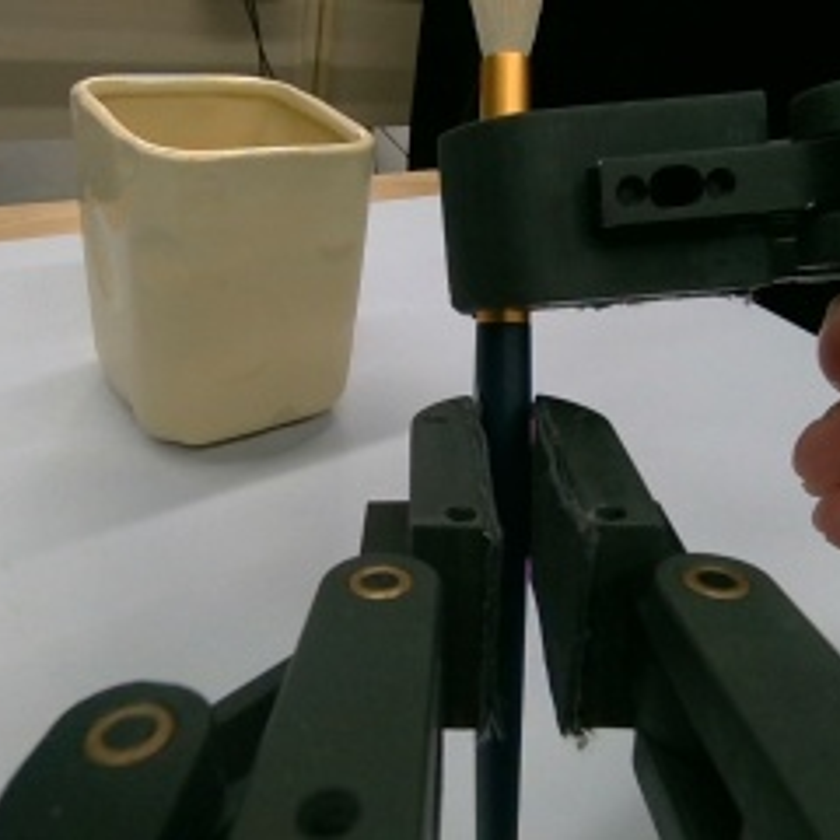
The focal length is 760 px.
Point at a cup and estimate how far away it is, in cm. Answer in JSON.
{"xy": [222, 166], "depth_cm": 21.1}
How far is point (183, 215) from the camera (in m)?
0.213
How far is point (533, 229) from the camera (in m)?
0.094
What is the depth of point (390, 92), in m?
1.576
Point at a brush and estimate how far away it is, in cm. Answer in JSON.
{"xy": [505, 365], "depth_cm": 9.4}
